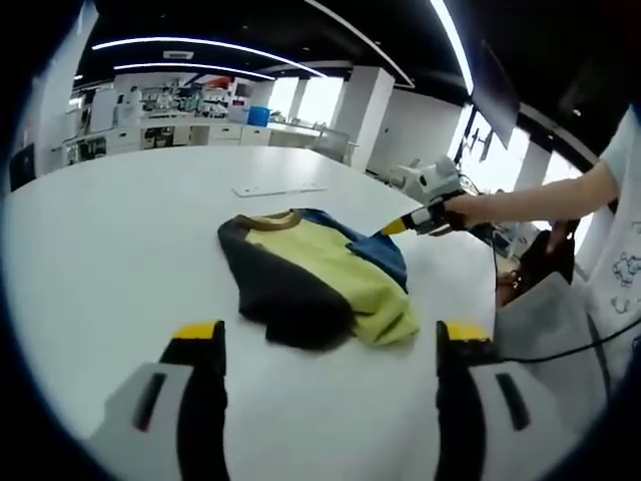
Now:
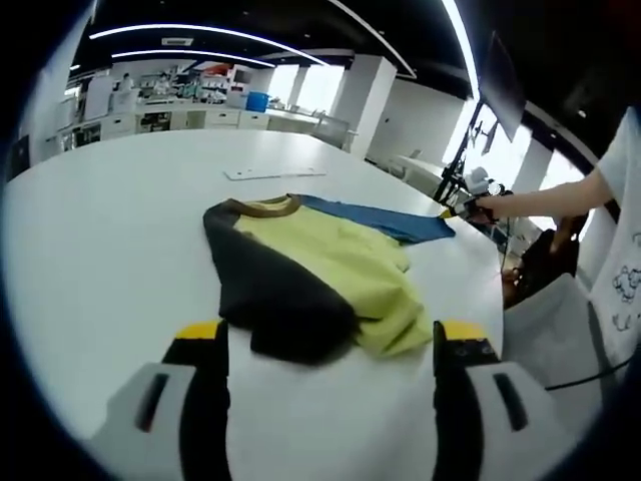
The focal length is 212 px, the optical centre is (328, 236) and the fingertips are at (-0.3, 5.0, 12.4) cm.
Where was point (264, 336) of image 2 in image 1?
[275, 328]
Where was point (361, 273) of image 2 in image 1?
[355, 275]
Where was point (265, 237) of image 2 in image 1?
[273, 247]
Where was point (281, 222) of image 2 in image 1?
[286, 234]
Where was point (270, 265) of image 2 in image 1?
[278, 270]
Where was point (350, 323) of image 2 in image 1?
[347, 316]
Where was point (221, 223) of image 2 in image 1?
[234, 237]
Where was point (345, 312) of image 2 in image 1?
[343, 307]
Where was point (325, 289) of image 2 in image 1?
[325, 288]
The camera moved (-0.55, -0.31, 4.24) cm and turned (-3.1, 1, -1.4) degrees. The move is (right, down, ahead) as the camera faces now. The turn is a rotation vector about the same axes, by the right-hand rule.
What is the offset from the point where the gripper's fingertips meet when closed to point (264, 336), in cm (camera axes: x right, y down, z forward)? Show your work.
In image 1: (275, 328)
Lens distortion: too large to triangulate
Depth ≈ 15.7 cm
Right of the camera ≈ -5.4 cm
Down from the camera ≈ 8.4 cm
Offset = (right, down, depth) - fingertips = (-5.4, 8.4, 15.7) - (-0.3, 5.0, 12.4) = (-5.1, 3.4, 3.3) cm
Would the fingertips close on that exact spot? no
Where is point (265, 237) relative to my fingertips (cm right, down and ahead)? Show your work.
In image 1: (273, 247)
Lens distortion: small
With the camera's turn undone = (273, 247) rotated by (3.1, -1, 1.4) degrees = (269, 234)
Parallax in x = 269 - 265 = 4 px, too small to triangulate
Depth ≈ 27.6 cm
Right of the camera ≈ -8.5 cm
Down from the camera ≈ 0.2 cm
Offset = (right, down, depth) - fingertips = (-8.5, 0.2, 27.6) - (-0.3, 5.0, 12.4) = (-8.2, -4.8, 15.2) cm
Would the fingertips close on that exact spot? no
